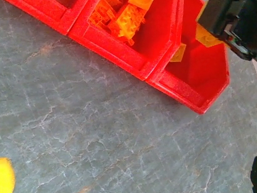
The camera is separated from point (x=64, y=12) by 271 mm.
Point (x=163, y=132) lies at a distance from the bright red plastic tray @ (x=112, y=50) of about 145 mm.
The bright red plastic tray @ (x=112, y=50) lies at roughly 306 mm from the camera.
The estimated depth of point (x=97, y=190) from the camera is 280 mm.
